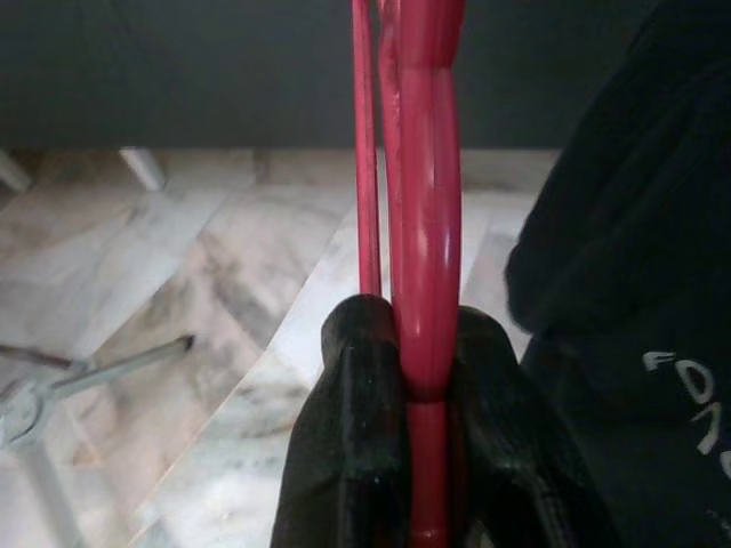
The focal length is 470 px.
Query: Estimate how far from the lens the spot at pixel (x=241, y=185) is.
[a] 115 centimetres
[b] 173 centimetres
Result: a
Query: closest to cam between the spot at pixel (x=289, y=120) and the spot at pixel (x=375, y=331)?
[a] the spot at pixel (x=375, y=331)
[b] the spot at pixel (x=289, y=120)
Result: a
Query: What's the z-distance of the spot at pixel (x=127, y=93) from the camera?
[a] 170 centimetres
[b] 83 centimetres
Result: b
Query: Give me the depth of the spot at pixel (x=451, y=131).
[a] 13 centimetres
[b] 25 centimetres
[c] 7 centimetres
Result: c
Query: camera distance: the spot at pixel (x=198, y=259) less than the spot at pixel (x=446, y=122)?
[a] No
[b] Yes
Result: a
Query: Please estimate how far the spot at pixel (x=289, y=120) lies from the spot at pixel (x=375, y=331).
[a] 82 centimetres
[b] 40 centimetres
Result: a
